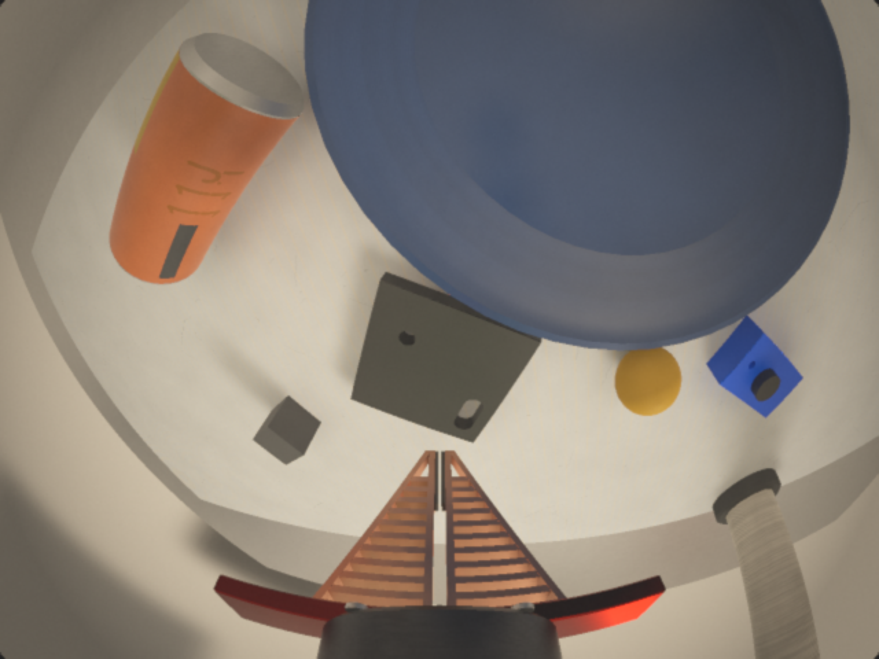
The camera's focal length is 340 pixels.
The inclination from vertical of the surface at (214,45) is 0 degrees.
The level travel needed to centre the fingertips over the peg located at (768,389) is 20 centimeters.
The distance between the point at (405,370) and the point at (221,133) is 15 centimeters.
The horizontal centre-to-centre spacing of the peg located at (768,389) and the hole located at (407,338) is 23 centimeters.
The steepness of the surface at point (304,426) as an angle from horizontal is 90 degrees.
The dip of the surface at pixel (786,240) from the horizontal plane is 31 degrees.
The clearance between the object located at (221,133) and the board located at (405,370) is 8 centimeters.
